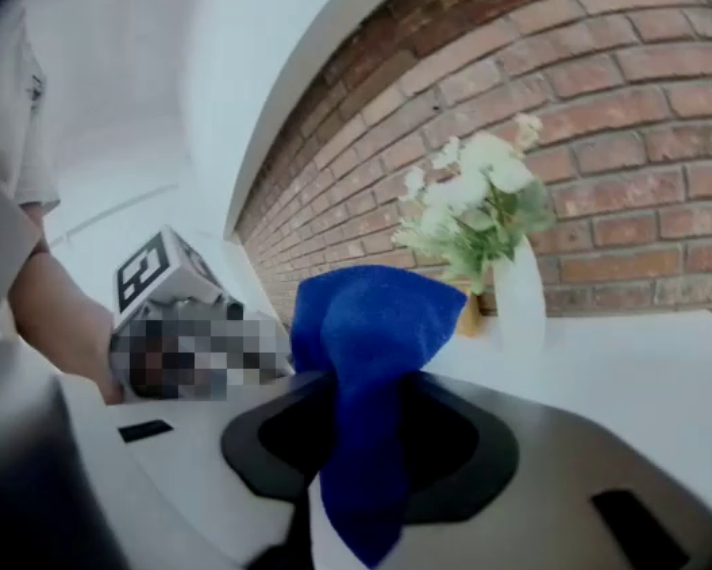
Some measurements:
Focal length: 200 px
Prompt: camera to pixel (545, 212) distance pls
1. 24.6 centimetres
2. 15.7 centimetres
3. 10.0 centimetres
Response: 2

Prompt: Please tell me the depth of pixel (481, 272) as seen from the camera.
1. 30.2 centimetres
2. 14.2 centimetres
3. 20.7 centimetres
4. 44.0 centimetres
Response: 3

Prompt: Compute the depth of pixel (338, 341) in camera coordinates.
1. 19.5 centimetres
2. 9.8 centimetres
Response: 2

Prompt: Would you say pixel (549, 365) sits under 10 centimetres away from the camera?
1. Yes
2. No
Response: 2

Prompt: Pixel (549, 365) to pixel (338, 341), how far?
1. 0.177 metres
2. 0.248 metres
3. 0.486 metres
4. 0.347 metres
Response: 4

